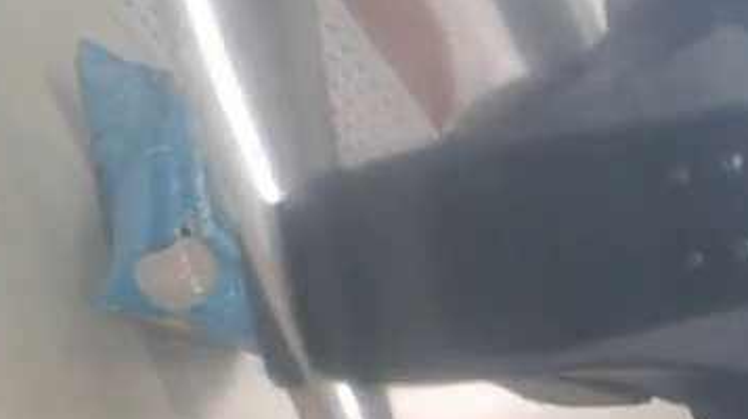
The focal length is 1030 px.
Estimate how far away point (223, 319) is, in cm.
37.7
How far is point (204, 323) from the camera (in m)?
0.374
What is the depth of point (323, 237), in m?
0.131
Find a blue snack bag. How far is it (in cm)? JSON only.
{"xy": [172, 275], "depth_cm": 35.6}
